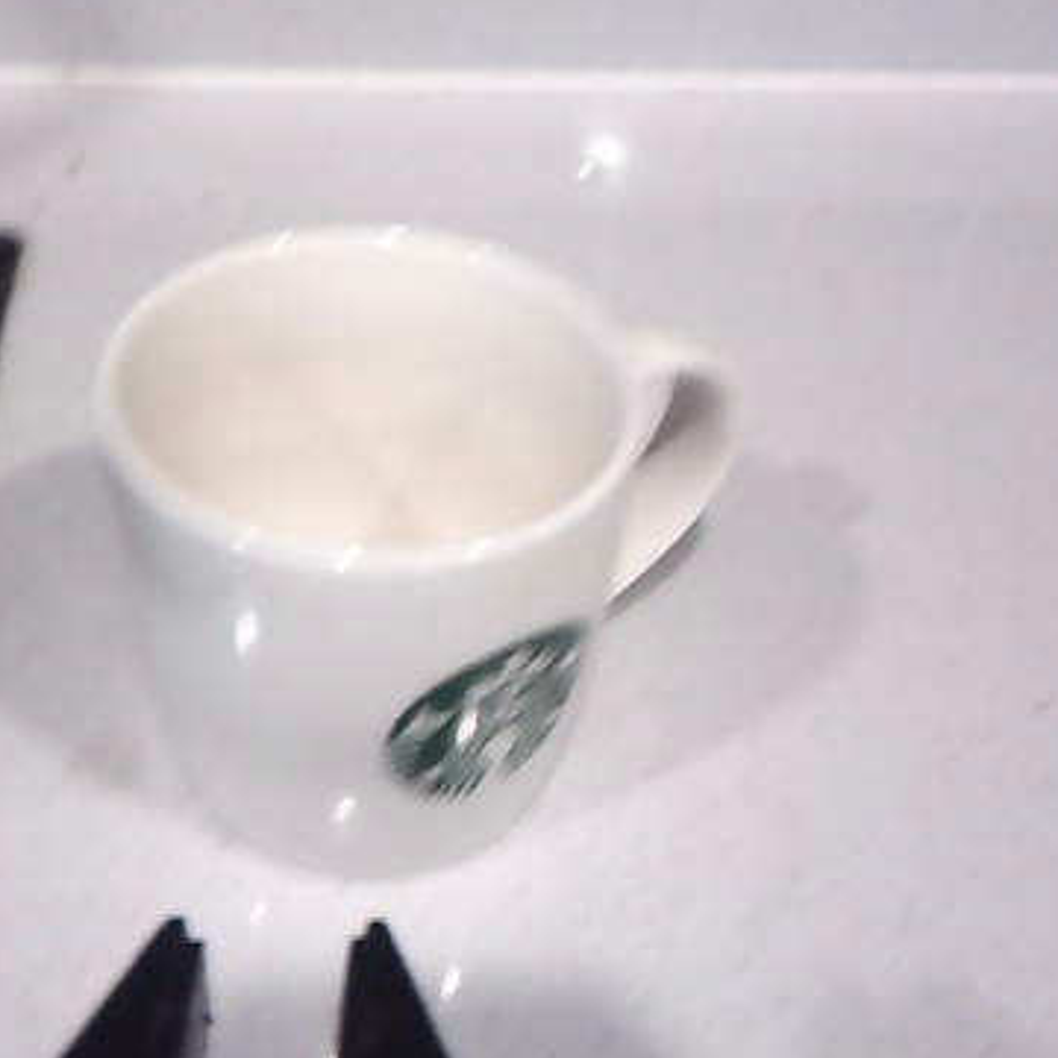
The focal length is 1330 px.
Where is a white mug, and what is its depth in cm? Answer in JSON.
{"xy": [395, 477], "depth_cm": 27.6}
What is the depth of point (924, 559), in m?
0.31
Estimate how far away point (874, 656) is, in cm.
28.9
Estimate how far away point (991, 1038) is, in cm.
22.7
